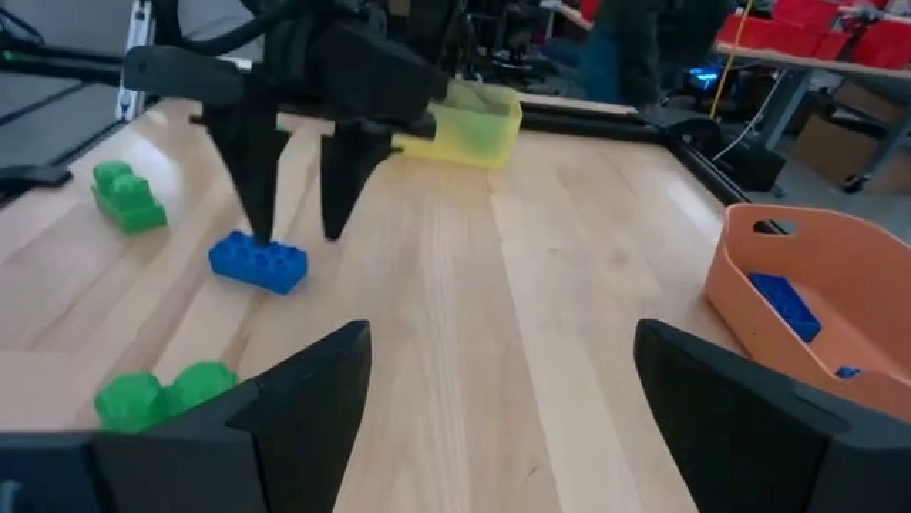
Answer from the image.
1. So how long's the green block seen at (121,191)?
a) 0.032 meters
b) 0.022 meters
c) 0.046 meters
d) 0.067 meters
d)
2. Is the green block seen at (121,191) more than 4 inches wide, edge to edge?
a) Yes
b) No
b)
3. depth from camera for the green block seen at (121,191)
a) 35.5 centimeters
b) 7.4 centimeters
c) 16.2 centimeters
a)
